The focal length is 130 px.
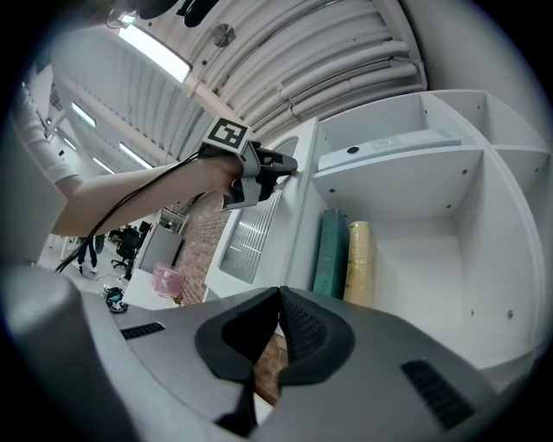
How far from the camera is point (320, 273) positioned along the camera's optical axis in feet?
0.840

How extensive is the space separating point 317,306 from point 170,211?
11.785ft

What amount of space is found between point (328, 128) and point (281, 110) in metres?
0.878

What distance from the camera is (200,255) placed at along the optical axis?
1.388m

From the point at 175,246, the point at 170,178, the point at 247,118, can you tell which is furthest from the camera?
the point at 175,246

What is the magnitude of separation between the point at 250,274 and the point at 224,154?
9.71 inches

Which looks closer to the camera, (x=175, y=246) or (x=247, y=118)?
(x=247, y=118)

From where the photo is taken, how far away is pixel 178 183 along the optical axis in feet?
0.579

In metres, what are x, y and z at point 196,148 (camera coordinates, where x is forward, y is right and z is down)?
(2.178, -1.642, -1.408)

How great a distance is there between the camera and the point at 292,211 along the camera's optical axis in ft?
0.873

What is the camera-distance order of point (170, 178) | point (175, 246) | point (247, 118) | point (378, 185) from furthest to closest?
point (175, 246), point (247, 118), point (378, 185), point (170, 178)

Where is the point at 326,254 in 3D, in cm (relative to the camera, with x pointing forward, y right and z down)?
(27.1, 10.4, 7.7)

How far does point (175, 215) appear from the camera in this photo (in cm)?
267.4

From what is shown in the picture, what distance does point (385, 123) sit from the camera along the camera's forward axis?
0.351m

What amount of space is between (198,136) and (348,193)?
8.770 feet

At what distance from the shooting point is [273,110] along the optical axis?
1062 millimetres

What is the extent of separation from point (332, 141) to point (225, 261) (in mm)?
630

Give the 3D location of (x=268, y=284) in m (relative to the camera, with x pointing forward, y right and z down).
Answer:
(0.216, -0.018, 0.115)

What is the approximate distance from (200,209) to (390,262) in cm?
305.9

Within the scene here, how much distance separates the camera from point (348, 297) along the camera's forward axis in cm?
21.7

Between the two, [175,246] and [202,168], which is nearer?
[202,168]

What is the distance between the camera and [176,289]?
1300 mm

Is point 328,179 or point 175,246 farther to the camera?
point 175,246
